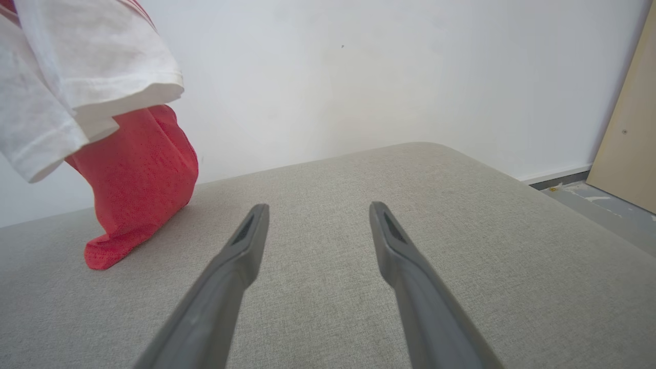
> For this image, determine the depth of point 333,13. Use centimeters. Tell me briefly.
Relative to the camera, point 333,13 sits at a depth of 52.3 centimeters.
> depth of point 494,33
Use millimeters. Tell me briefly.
Point 494,33 sits 595 millimeters from the camera.
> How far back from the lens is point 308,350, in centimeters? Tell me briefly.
Point 308,350 has a depth from the camera of 18.3 centimeters.
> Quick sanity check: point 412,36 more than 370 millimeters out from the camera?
yes
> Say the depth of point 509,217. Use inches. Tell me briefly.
From where the picture was taken, point 509,217 is about 11.1 inches away.
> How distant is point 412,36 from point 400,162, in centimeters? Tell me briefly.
Taking depth into account, point 400,162 and point 412,36 are 33.7 centimeters apart.
